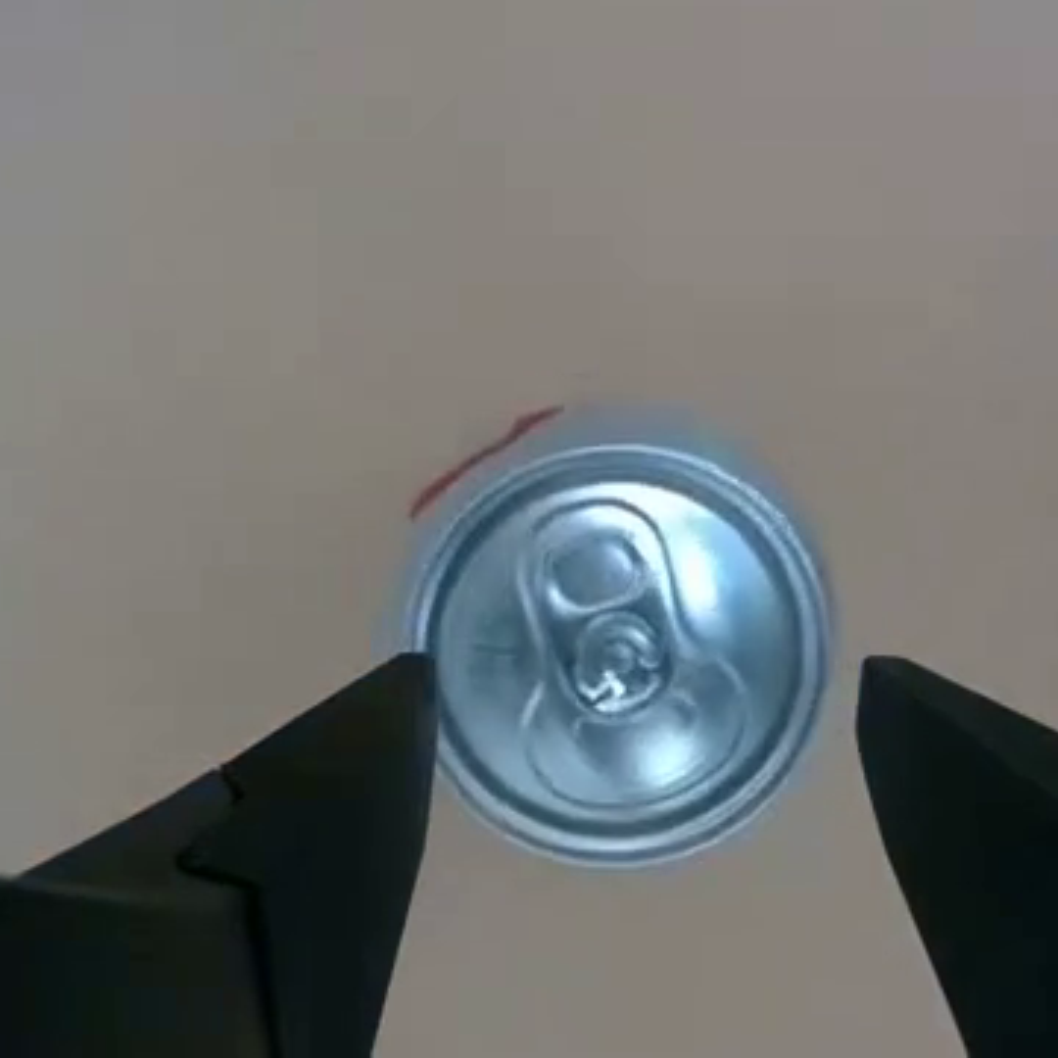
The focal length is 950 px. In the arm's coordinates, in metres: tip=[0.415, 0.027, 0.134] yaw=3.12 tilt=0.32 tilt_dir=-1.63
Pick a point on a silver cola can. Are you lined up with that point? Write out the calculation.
Silver cola can: at (621, 653)
Going straight down, the gripper lands at: (646, 677)
Offset right in the image: about -0.003 m
Offset up in the image: about 0.003 m
Image right, in the arm's axes = (cos(yaw), sin(yaw)) = (cos(3.12), sin(3.12)) = (-1.000, 0.022)
Image up, in the arm's axes = (-sin(yaw), cos(yaw)) = (-0.022, -1.000)
Move = offset right * image right + offset up * image up = -0.003 * (-1.000, 0.022) + 0.003 * (-0.022, -1.000) = (0.003, -0.003) m
New position = tip + move = (0.415, 0.027) + (0.003, -0.003) = (0.418, 0.024) m
Distance to move = sqrt(0.003^2 + (-0.003)^2) = 0.004 m
Lined up (within 0.02 m)? 0.004 < 0.02, so yes
